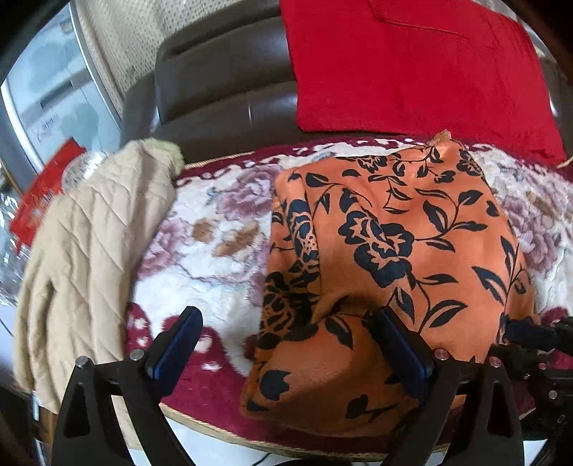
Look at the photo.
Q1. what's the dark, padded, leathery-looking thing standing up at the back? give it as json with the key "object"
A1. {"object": "backrest"}

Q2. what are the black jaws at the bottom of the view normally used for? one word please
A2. gripping

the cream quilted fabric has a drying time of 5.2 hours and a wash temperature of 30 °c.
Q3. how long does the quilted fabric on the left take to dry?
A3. it takes 5.2 hours to dry.

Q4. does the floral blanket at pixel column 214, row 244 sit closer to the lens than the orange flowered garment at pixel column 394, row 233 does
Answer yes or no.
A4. No

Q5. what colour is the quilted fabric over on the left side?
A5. cream or pale beige

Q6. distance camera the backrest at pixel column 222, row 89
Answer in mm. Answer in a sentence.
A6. The range from the camera to the backrest at pixel column 222, row 89 is 440 millimetres.

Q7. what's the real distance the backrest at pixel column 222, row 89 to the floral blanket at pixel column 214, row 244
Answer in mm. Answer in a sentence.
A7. Going straight from the backrest at pixel column 222, row 89 to the floral blanket at pixel column 214, row 244 covers 441 millimetres.

